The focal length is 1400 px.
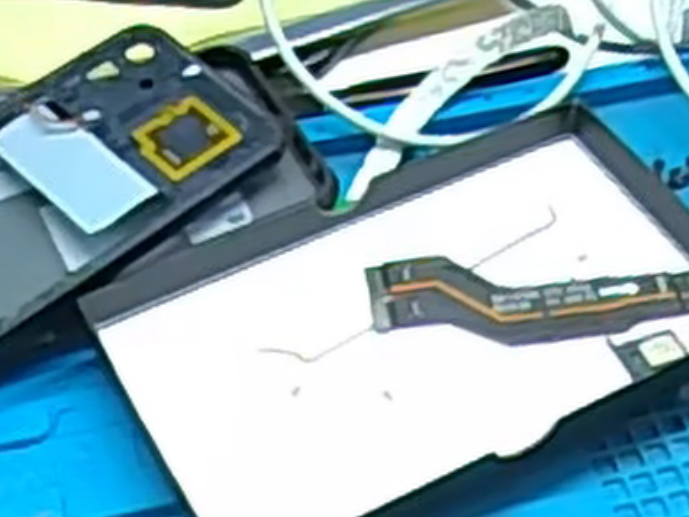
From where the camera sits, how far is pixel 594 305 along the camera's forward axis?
425 mm

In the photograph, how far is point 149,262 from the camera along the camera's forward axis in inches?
16.45

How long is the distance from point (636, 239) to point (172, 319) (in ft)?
0.48

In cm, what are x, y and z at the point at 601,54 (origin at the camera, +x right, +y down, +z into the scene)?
(9.0, -7.2, 49.4)

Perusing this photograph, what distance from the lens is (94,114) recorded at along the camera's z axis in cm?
44.4

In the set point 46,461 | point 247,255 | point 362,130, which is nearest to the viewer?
point 46,461

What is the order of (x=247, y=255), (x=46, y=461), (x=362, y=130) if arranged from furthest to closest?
1. (x=362, y=130)
2. (x=247, y=255)
3. (x=46, y=461)

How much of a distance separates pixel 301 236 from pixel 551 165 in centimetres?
8.8

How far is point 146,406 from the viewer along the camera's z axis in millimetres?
388

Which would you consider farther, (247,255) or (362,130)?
(362,130)

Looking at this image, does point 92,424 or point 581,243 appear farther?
point 581,243

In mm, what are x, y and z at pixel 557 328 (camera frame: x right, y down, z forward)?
(63, 21, 420)

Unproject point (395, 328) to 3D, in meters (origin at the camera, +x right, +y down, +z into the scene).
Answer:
(0.015, 0.021, 0.418)

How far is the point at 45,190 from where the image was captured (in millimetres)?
428

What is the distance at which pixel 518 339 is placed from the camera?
41.7 cm

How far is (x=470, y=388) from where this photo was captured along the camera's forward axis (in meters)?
0.40

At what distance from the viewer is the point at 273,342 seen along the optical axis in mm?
413

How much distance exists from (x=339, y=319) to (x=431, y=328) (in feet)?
0.09

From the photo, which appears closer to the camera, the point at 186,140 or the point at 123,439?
the point at 123,439

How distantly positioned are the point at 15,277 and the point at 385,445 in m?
0.13

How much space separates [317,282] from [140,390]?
6.8cm

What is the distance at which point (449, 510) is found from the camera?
385mm

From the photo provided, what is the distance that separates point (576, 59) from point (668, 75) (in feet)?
0.10
